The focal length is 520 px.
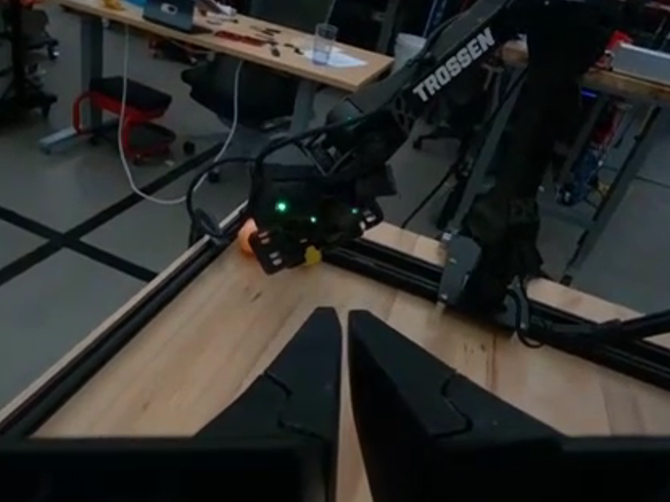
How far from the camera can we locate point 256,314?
2.104 feet

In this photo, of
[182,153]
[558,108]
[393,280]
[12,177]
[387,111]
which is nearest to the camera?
[387,111]

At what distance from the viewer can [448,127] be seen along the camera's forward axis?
11.955ft

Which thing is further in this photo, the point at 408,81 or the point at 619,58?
the point at 619,58

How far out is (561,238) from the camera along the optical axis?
9.815 ft

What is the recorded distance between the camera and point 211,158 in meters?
2.95

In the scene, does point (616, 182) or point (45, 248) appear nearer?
point (45, 248)

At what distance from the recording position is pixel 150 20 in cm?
212.9

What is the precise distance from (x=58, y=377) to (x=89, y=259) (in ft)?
5.35

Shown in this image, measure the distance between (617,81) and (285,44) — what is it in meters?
1.34

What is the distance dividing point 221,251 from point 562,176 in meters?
2.86

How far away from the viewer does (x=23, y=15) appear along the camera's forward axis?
2.63 meters

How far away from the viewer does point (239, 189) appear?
2.73 metres

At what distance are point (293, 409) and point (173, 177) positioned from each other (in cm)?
277.9

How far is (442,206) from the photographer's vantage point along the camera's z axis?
9.885 feet

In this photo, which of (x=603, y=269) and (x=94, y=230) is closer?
(x=94, y=230)

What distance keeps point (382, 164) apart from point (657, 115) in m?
1.99

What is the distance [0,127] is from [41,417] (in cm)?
286.0

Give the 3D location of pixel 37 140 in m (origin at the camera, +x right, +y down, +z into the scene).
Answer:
(-1.595, -0.592, 2.673)

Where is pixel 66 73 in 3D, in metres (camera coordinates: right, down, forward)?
(-1.853, -1.229, 3.451)

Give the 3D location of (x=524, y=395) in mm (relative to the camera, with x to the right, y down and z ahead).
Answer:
(222, 171, 633)

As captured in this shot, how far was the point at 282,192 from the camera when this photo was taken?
0.53 metres

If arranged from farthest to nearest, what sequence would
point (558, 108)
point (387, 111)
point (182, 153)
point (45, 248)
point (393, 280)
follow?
1. point (182, 153)
2. point (45, 248)
3. point (393, 280)
4. point (558, 108)
5. point (387, 111)
